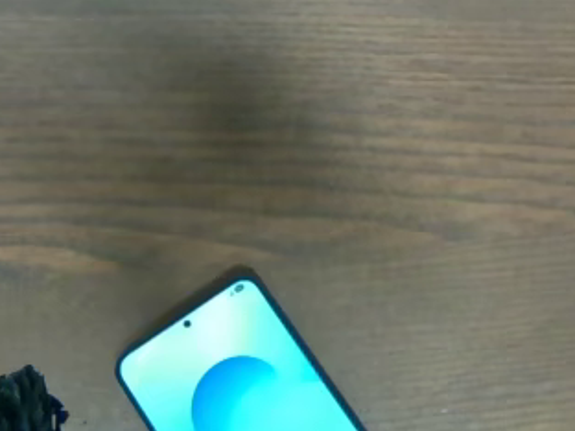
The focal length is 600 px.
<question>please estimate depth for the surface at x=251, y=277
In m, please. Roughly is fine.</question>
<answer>0.29 m or so.</answer>
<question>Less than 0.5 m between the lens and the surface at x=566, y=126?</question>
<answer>yes</answer>
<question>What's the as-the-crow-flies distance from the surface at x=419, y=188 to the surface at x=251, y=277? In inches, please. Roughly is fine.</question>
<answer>Somewhere around 4 in.</answer>
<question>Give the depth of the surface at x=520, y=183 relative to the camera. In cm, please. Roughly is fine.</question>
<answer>I'd say 32 cm.</answer>
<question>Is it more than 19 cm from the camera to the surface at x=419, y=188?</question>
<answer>yes</answer>
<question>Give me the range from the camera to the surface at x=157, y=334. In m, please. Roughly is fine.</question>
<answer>I'd estimate 0.28 m.</answer>
